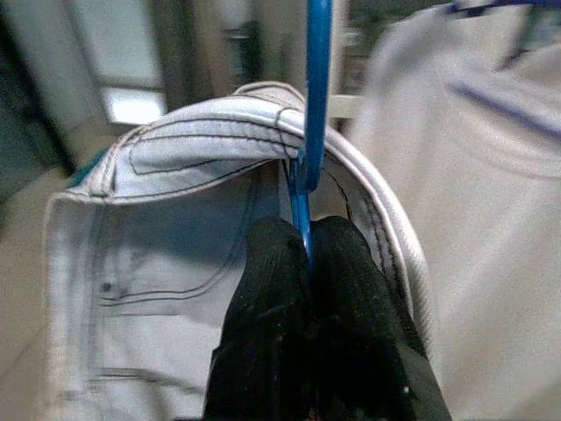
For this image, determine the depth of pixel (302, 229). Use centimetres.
Around 8.4 centimetres.
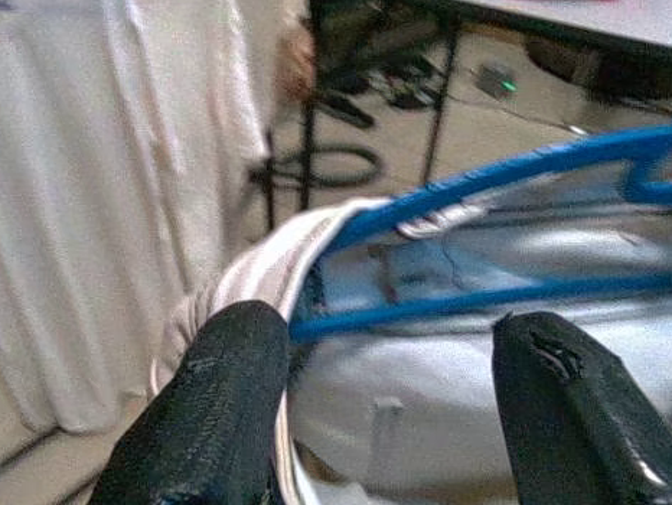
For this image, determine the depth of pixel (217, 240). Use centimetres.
Around 94.7 centimetres.
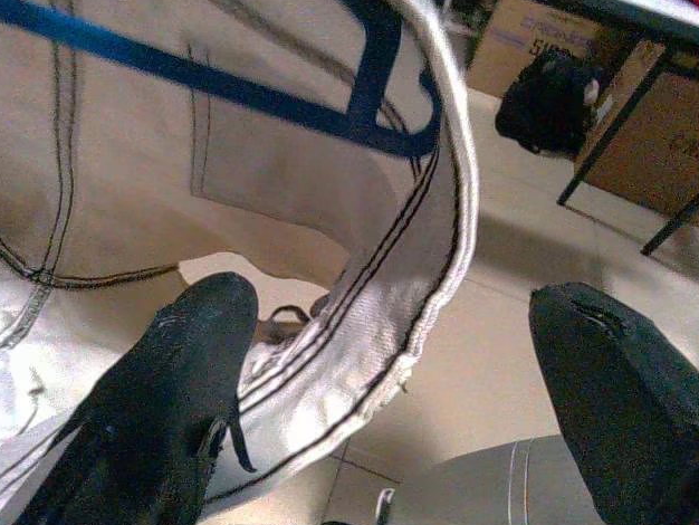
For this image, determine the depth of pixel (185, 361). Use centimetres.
Around 7.0 centimetres.
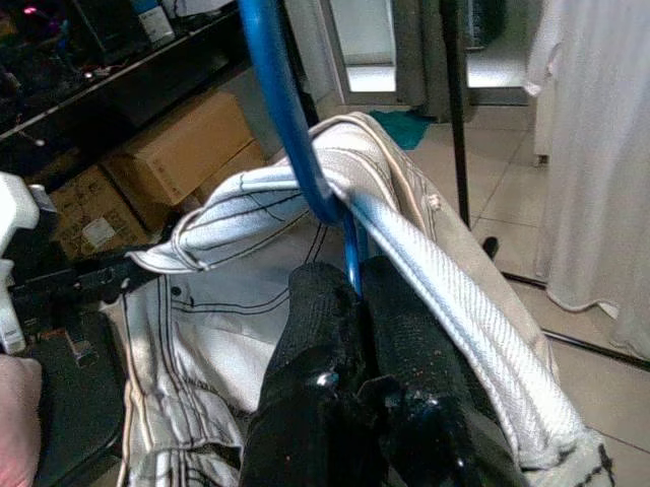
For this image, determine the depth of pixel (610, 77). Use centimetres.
Around 61.4 centimetres.
